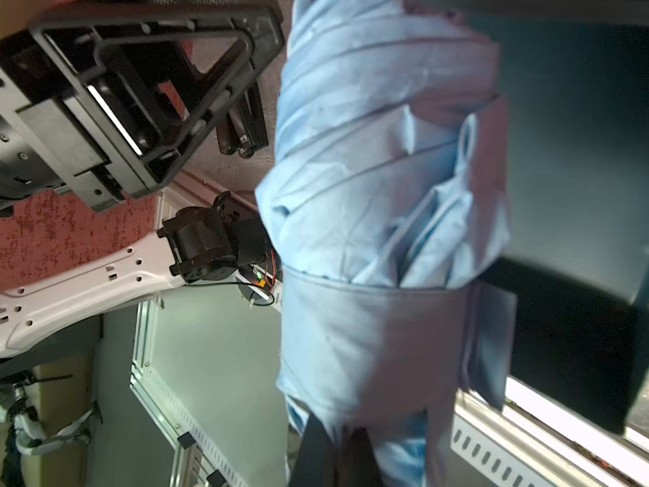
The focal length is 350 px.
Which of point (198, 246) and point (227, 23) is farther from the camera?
point (198, 246)

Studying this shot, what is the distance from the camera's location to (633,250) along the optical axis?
17.3cm

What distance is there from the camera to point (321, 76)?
0.078 meters

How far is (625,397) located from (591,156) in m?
0.107

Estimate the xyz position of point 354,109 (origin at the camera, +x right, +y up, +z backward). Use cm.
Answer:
(0.7, 2.8, -7.6)

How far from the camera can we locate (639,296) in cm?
17.4

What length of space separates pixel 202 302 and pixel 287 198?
2.108ft

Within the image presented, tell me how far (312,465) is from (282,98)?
3.11 inches

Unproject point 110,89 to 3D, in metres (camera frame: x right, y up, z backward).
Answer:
(-0.079, 0.053, -0.128)

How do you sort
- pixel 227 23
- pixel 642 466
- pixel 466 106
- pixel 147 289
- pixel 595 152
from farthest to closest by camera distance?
pixel 147 289 → pixel 642 466 → pixel 595 152 → pixel 227 23 → pixel 466 106

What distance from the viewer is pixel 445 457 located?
3.76 inches

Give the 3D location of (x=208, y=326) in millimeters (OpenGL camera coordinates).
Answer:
(-221, -146, -676)

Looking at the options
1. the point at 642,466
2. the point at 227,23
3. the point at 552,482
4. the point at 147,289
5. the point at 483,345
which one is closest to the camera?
the point at 483,345

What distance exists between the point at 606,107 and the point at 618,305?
0.314 feet

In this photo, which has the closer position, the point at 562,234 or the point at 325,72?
the point at 325,72

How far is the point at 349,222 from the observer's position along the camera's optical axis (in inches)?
3.03

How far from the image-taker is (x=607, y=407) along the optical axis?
146 millimetres

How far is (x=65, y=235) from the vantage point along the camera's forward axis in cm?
63.2

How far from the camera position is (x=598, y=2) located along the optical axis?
0.112 meters

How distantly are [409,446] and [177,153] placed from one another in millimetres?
131

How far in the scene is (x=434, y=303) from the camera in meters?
0.081

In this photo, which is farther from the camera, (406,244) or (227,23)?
(227,23)
